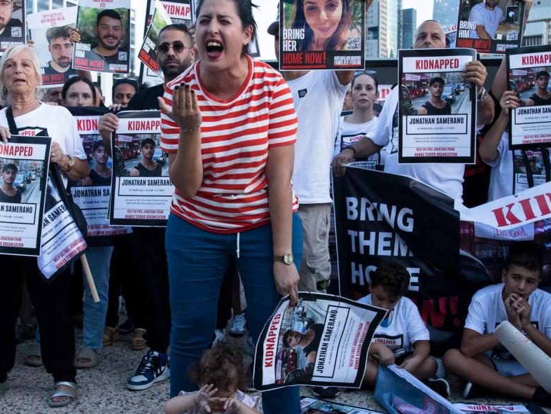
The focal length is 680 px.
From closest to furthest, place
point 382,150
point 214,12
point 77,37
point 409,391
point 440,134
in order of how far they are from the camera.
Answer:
1. point 214,12
2. point 409,391
3. point 440,134
4. point 382,150
5. point 77,37

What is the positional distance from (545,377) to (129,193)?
8.69 ft

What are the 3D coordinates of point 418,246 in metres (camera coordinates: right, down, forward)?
(0.91, 0.26, 4.46)

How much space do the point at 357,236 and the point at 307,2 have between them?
60.6 inches

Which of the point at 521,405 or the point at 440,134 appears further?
the point at 440,134

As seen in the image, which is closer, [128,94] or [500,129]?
[500,129]

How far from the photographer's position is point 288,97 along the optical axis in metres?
2.79

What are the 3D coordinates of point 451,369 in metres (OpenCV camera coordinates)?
(1.01, 0.93, 4.00)

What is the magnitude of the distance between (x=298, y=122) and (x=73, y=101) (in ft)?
6.26

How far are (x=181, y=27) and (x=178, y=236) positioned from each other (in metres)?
2.04

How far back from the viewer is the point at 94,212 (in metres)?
4.66

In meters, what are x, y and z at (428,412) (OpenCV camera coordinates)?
(0.76, 1.03, 3.46)

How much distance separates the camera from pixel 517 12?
5.62 metres

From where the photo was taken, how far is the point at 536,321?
407 centimetres

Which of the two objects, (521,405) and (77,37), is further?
(77,37)

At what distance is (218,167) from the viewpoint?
8.95 feet

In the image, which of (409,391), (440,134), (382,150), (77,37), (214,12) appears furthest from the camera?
(77,37)

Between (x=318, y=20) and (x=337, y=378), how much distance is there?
2119 millimetres

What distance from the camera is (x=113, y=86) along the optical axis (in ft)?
20.3

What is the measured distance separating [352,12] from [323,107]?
0.58m

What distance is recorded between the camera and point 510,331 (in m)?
3.06

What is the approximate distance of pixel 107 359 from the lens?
4.58 metres

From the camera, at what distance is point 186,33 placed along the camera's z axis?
14.6ft
